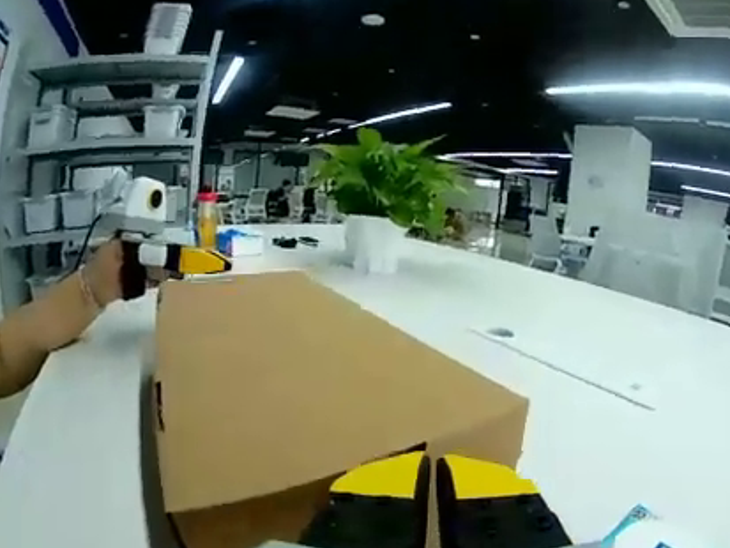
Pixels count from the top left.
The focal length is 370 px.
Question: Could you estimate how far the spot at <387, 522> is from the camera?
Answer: 0.2 feet.

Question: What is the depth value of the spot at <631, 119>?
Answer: 12.3 feet.

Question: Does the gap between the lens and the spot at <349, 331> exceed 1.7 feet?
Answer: No.

